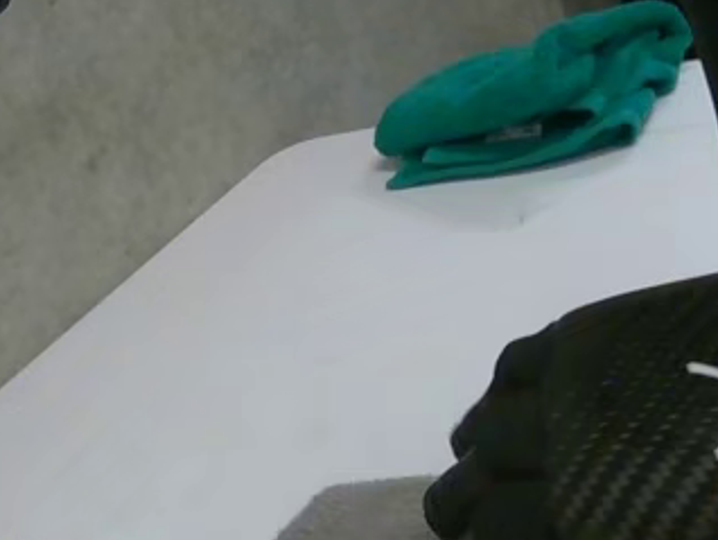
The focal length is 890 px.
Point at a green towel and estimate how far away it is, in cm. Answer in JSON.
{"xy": [563, 96], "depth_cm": 61.2}
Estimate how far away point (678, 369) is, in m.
0.193
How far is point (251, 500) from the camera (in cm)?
43.7
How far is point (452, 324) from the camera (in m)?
0.509
